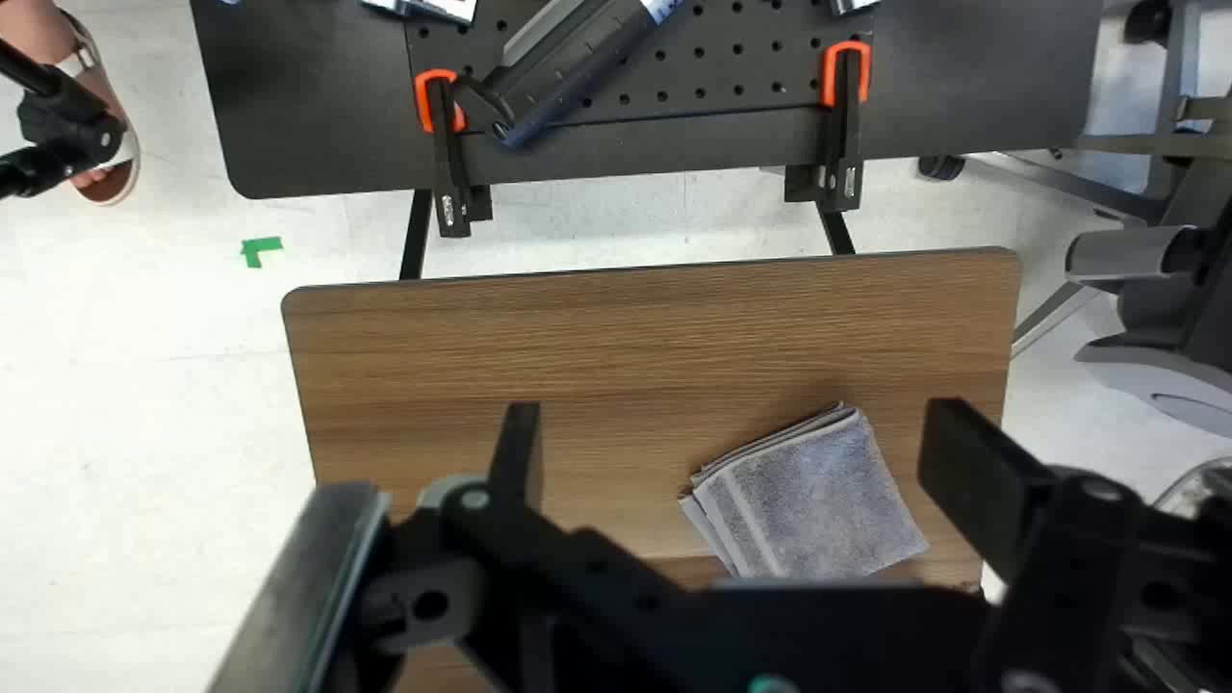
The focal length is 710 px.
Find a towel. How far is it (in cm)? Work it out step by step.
Location: (793, 506)
Endpoints: (714, 552), (888, 473)
Span in pixels = √((888 - 714)² + (552 - 473)²) = 191 px
Physical span ≈ 17.9 cm
Depth = focal length × physical span / span in pixels = 710 × 17.9 / 191 = 66.5 cm
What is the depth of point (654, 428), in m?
0.66
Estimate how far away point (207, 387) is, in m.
1.38
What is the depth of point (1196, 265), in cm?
77.4
